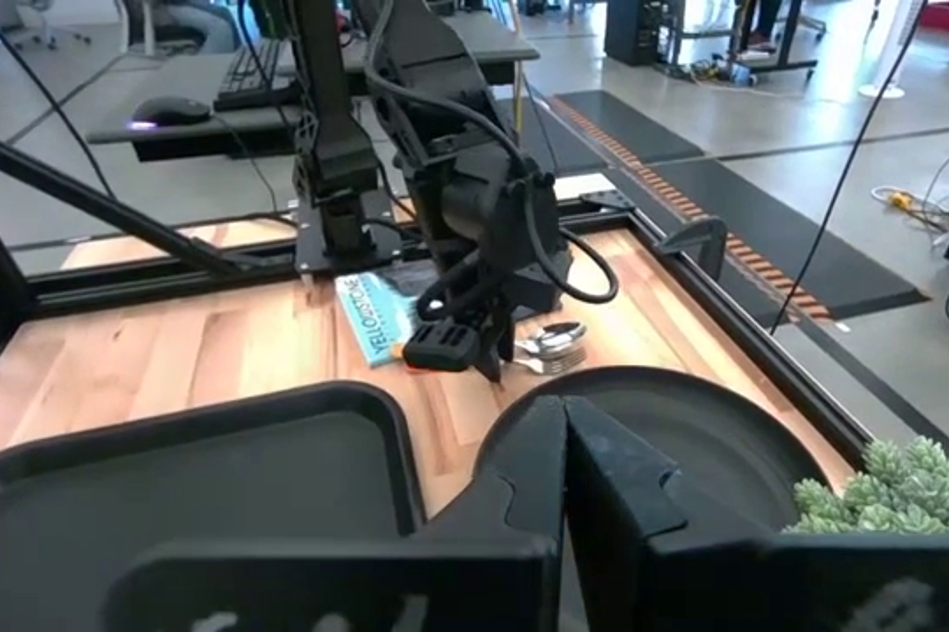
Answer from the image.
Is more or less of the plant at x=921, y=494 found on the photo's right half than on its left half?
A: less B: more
B
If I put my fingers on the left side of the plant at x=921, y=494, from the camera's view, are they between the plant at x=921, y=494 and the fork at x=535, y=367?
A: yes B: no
A
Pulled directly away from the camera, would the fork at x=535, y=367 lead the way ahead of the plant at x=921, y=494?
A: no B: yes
B
